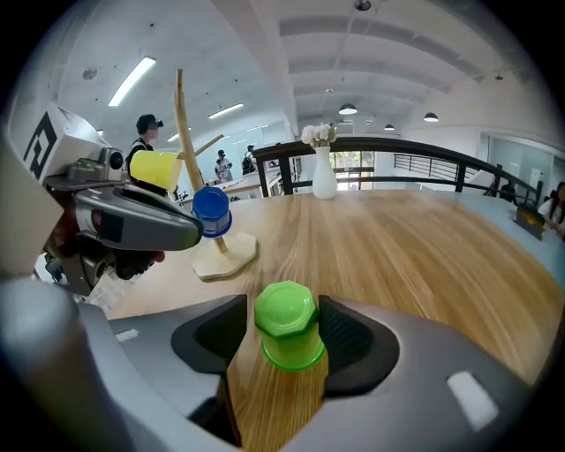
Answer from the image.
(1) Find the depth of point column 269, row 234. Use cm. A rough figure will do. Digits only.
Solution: 34
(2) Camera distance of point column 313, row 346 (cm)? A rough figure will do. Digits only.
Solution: 9
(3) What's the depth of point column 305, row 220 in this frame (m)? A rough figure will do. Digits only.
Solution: 0.38
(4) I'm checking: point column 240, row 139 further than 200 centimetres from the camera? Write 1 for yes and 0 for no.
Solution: 1
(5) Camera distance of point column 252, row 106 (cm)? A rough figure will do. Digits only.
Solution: 376
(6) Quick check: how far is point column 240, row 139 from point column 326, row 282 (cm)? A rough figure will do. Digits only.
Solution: 574
